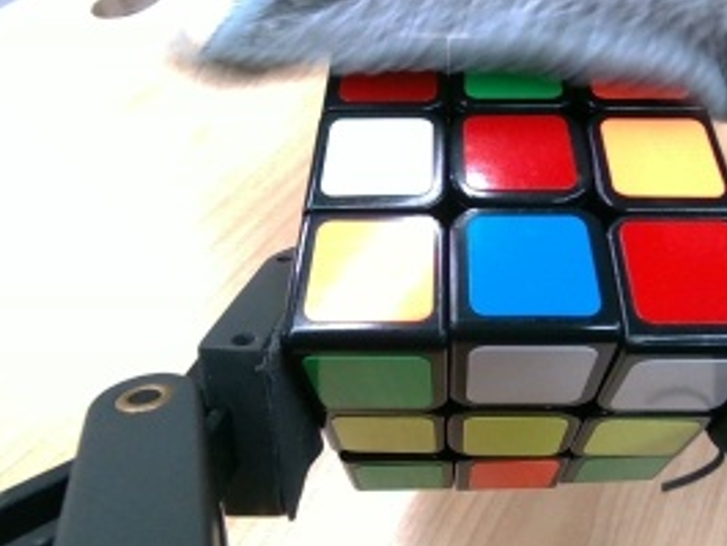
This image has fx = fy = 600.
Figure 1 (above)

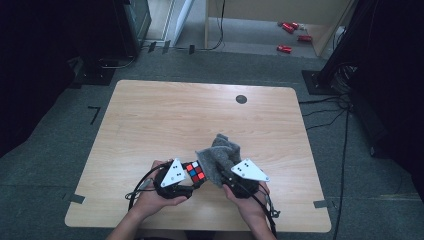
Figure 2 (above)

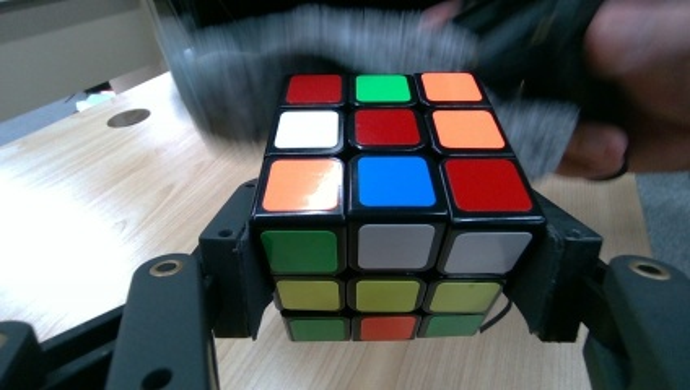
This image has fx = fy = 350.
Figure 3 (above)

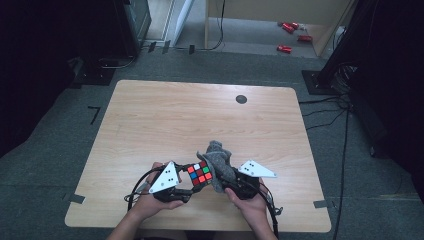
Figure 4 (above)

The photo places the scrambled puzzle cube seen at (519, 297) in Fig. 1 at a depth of 7.1 cm.
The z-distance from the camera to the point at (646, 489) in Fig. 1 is 15.3 cm.
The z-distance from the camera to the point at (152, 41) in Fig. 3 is 165.8 cm.
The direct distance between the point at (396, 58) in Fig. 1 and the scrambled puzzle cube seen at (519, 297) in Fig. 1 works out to 4.3 cm.
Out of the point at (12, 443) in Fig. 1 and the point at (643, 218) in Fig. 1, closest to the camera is the point at (643, 218) in Fig. 1.
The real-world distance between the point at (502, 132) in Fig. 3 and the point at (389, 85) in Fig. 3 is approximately 3.6 cm.
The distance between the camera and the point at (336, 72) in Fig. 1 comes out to 9.7 cm.
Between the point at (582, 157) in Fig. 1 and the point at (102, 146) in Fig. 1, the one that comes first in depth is the point at (582, 157) in Fig. 1.
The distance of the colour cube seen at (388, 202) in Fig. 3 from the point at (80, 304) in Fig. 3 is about 23.1 cm.
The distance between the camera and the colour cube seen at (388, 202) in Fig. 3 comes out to 7.7 cm.
